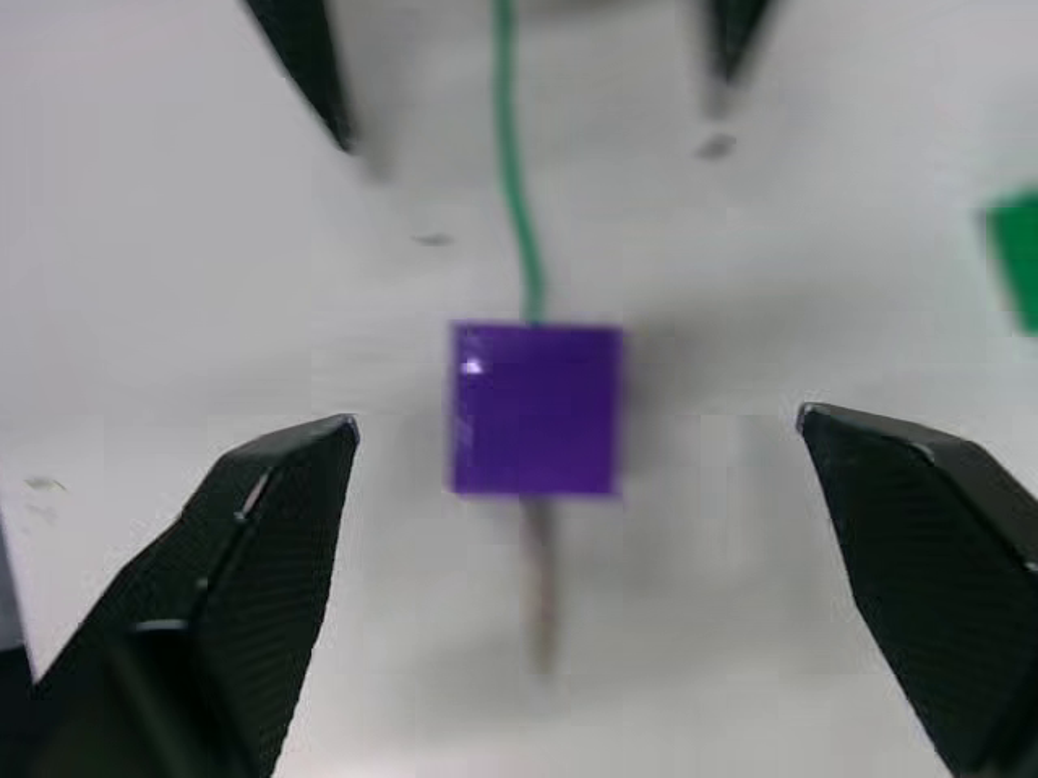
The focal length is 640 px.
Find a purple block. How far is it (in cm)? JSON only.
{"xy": [536, 430], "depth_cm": 10.3}
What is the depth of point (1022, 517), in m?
0.06
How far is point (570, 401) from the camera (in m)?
0.10
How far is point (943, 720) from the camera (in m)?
0.07
